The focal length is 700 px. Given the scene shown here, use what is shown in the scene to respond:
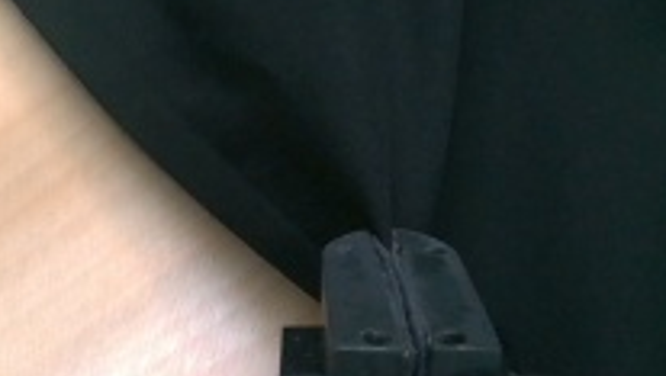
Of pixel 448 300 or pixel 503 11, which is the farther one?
pixel 503 11

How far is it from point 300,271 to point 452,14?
0.269ft

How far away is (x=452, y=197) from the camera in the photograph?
16.8 cm

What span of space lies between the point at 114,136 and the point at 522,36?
0.359 ft

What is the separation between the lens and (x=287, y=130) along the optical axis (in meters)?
0.15

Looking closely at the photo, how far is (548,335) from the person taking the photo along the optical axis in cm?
15.9

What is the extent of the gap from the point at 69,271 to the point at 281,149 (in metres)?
0.05

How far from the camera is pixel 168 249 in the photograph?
155mm

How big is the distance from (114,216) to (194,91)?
0.111 ft

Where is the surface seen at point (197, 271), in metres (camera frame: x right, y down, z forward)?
(-0.030, 0.019, 0.153)

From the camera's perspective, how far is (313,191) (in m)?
0.14

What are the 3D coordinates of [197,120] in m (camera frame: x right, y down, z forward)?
(-0.030, -0.015, 0.158)

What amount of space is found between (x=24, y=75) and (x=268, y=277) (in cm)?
7.9

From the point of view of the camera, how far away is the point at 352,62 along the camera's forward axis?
0.15m

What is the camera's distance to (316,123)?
0.14 m

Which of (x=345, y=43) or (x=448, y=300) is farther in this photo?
(x=345, y=43)

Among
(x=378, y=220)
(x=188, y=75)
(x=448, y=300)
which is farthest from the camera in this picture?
(x=188, y=75)

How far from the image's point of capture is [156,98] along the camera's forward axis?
0.16 meters

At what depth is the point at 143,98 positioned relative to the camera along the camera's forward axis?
161mm

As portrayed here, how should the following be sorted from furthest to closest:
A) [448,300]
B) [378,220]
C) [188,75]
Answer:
[188,75] → [378,220] → [448,300]

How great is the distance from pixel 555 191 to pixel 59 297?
4.67 inches

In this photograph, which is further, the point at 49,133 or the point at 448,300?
the point at 49,133

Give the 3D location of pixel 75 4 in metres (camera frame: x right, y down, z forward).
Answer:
(-0.062, -0.044, 0.170)
